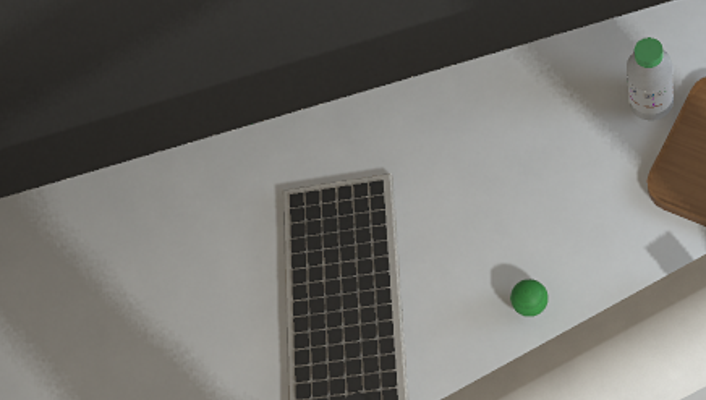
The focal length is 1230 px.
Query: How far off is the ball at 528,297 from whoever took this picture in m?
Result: 1.29 meters
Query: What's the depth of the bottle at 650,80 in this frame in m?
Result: 1.30 meters
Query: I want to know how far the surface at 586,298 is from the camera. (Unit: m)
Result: 1.31 meters
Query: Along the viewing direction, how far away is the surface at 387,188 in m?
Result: 1.41 meters
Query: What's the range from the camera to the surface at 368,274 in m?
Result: 1.37 meters
